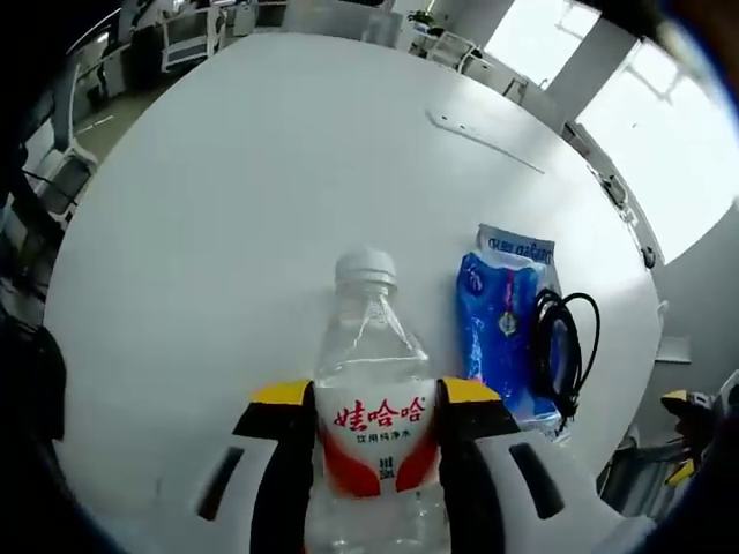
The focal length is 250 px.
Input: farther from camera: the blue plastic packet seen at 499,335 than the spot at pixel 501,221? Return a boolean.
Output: False
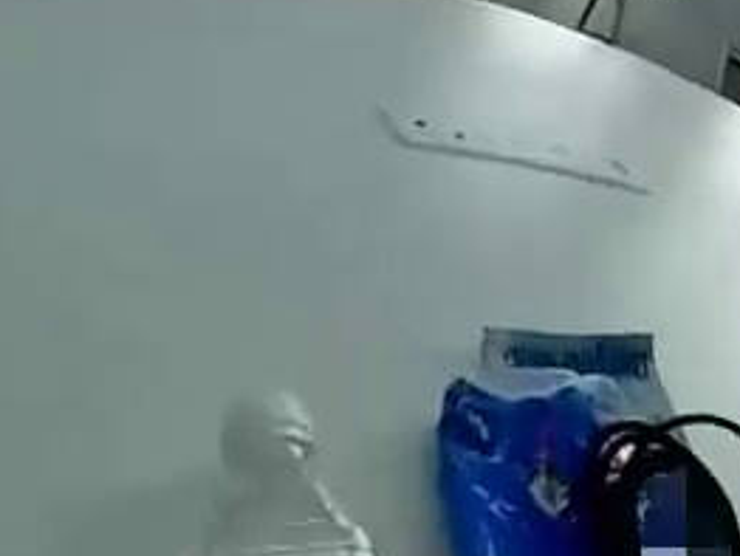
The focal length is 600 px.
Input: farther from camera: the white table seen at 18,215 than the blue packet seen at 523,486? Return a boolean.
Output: True
